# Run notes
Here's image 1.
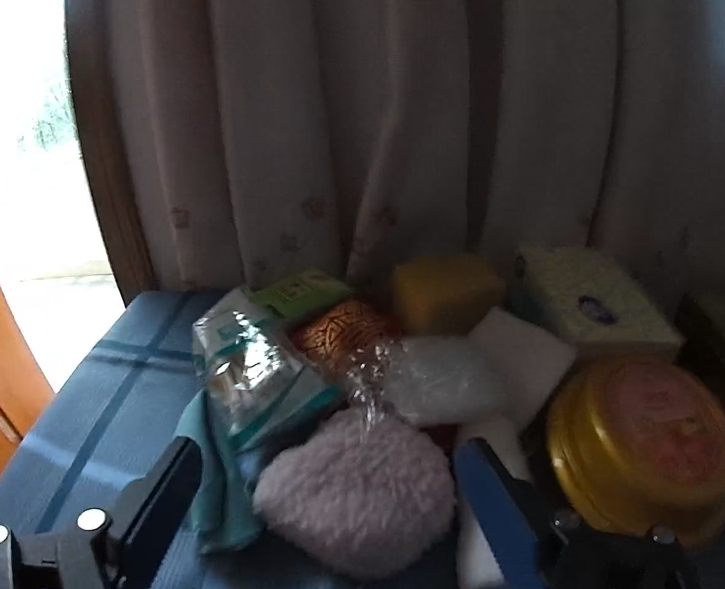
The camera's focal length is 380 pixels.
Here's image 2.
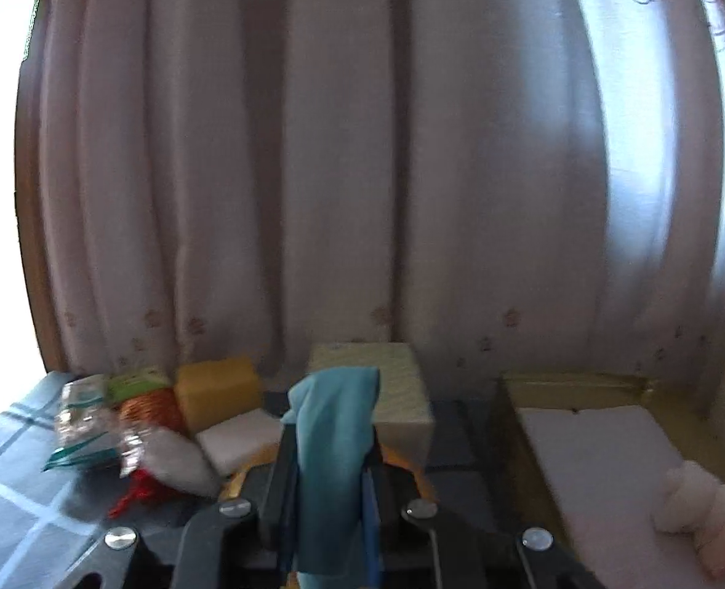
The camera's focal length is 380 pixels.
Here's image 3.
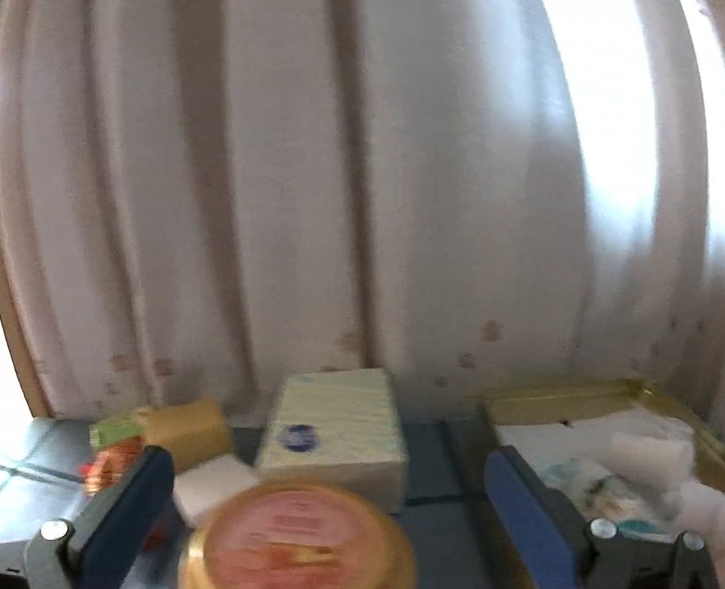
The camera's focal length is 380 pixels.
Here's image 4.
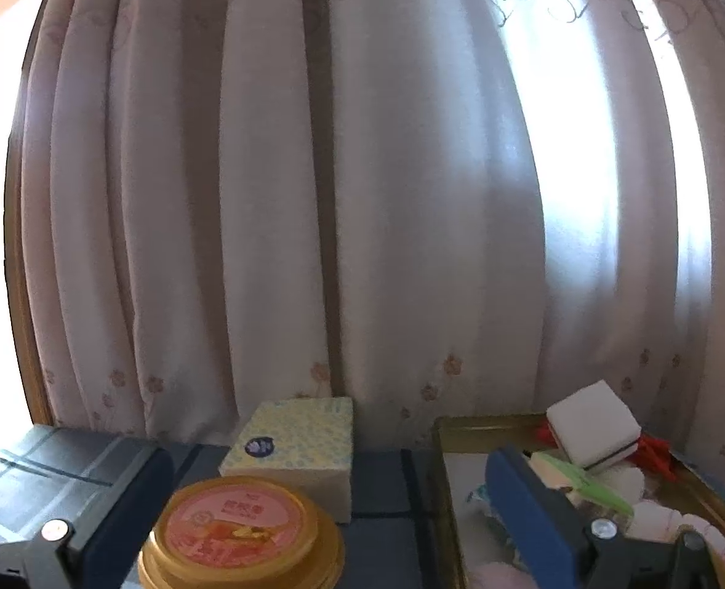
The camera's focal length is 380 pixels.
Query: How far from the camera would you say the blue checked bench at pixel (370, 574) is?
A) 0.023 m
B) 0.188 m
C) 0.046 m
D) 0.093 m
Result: B)
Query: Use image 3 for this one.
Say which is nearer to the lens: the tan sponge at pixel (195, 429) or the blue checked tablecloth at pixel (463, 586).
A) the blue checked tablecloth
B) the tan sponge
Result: A)
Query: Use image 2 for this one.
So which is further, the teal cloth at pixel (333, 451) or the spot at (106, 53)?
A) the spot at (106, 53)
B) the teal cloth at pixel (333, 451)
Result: A)
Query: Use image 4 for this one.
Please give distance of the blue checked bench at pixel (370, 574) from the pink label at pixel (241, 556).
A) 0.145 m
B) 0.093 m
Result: B)
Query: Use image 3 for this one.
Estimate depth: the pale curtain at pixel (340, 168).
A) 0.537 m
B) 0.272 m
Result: B)
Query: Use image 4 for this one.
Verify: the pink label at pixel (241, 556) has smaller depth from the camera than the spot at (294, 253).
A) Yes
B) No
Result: A)
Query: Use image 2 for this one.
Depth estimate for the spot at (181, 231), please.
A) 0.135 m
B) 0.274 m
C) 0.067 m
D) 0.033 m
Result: B)
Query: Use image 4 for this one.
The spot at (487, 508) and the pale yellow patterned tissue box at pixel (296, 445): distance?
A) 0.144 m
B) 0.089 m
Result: A)
